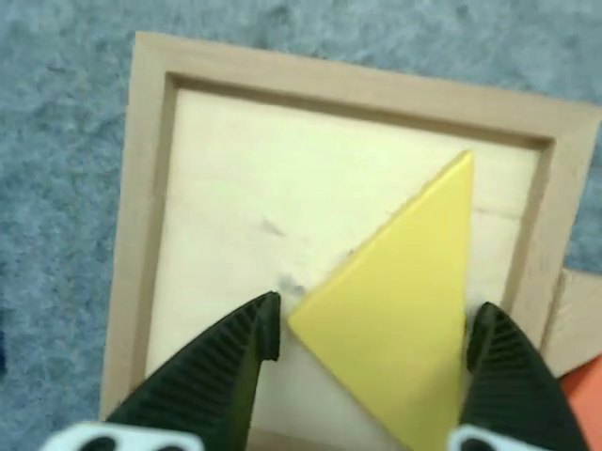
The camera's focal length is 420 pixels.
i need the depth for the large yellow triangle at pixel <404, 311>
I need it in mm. about 116 millimetres
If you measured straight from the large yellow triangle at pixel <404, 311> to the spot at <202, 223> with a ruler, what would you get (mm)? about 64 millimetres
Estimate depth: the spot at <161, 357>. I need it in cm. about 13.4 centimetres
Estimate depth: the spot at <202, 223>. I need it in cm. about 12.6 centimetres
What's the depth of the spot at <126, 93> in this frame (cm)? about 12.7 centimetres
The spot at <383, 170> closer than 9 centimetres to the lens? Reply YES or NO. NO
